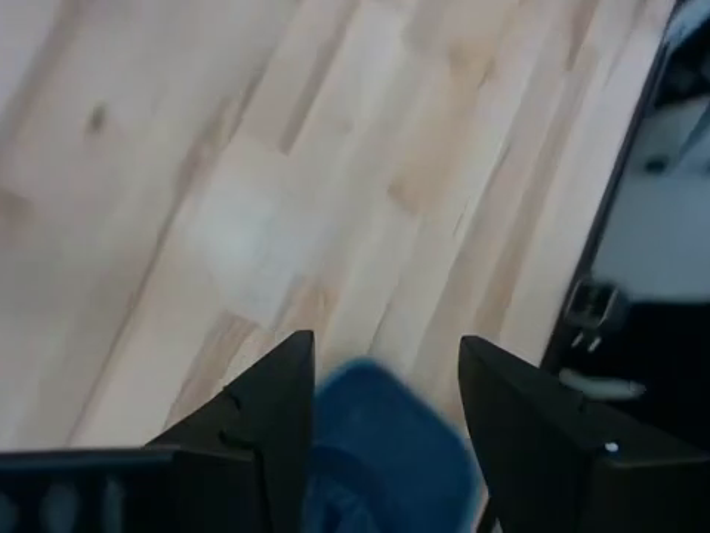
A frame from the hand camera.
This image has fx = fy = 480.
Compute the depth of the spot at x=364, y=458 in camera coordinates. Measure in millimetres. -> It's about 394 millimetres away.
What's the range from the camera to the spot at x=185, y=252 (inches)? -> Approximately 14.0 inches.
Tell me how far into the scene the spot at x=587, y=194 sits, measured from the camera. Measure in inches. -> It's 20.5 inches away.
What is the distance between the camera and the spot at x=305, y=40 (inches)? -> I'd estimate 15.6 inches.
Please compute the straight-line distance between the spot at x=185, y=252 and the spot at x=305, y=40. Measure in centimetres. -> It's about 20.0 centimetres.
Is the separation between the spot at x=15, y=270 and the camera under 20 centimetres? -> No.
